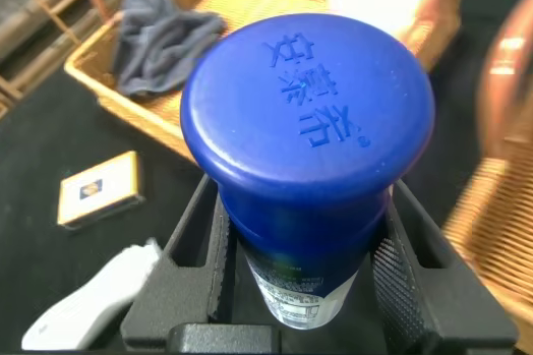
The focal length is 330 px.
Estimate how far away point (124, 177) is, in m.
0.37
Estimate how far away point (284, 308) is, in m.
0.13
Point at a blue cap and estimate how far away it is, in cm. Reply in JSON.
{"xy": [307, 98], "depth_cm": 6.7}
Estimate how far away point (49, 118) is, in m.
0.51
